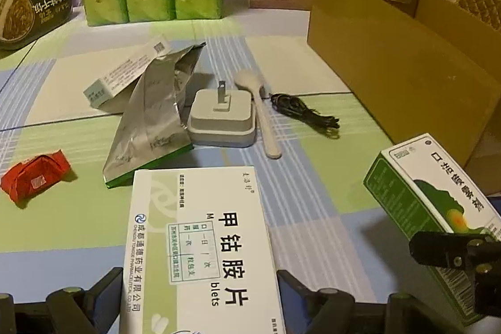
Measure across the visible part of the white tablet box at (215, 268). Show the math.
True size ≈ 6.8 cm
Endpoints: (124, 264), (274, 271)
Size in the image = √((274 − 124)² + (271 − 264)²) = 150 px
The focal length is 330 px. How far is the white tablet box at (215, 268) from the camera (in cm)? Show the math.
Depth = focal length × true size / size in the image = 330 × 6.8 / 150 = 15.0 cm
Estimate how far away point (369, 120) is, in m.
0.333
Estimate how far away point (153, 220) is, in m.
0.162
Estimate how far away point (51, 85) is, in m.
0.392
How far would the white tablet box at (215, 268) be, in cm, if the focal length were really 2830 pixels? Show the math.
Depth = focal length × true size / size in the image = 2830 × 6.8 / 150 = 128.3 cm
